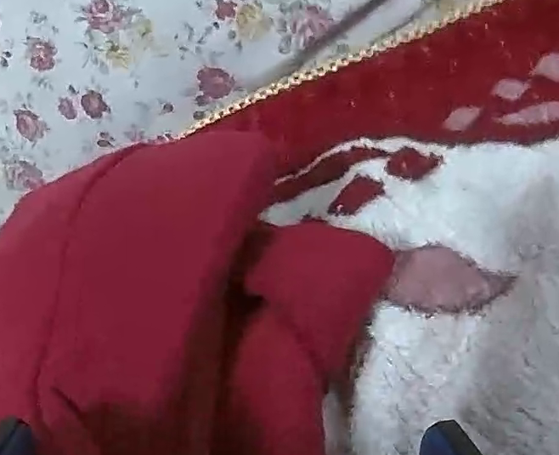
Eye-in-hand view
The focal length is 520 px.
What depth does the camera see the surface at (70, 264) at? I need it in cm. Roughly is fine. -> Approx. 16 cm.
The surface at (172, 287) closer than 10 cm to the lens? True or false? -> False.
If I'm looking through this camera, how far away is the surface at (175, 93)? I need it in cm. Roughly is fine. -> Approx. 34 cm.
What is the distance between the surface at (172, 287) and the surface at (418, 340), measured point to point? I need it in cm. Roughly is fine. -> Approx. 8 cm.
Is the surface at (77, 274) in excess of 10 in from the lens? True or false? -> False.
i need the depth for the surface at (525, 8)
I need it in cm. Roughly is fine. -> Approx. 26 cm.
